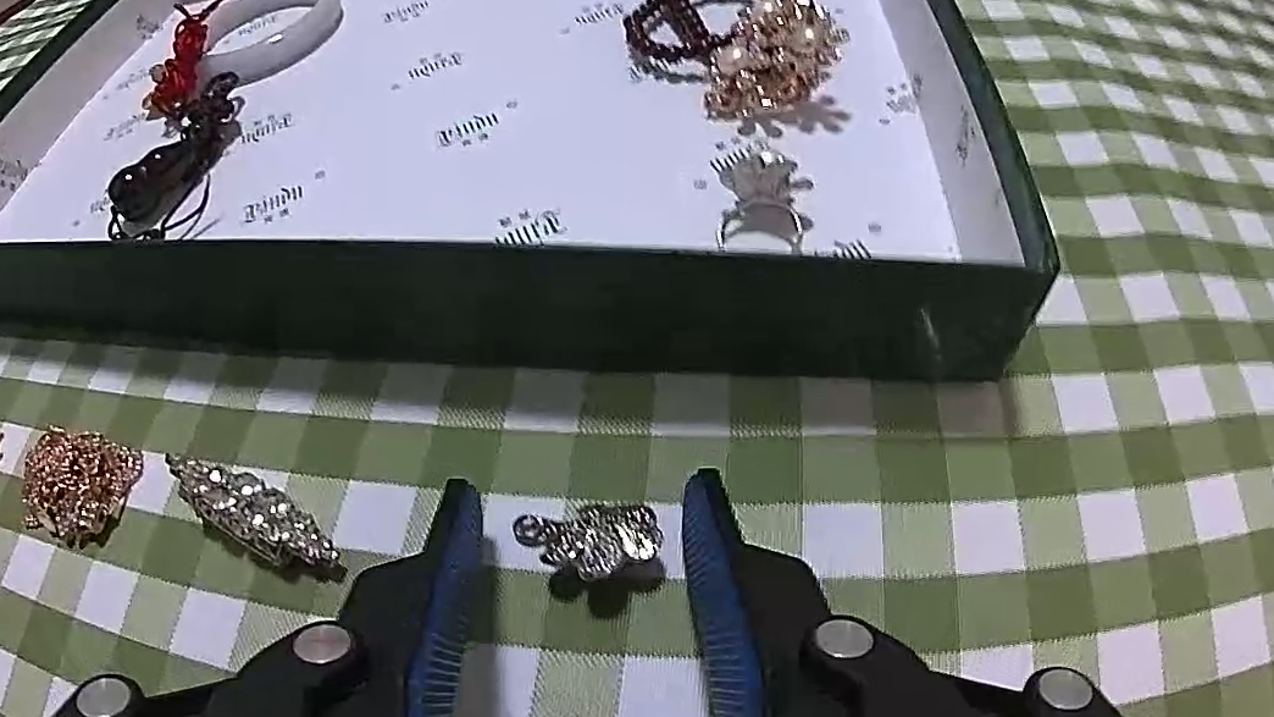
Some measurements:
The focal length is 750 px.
Assuming x increases rightward, does the long rhinestone clip have a larger x-coordinate than the image's centre pixel? -> no
Should someone behind the camera, looking the same way, grab the long rhinestone clip with their left or right hand if they want to reach across their body? -> right
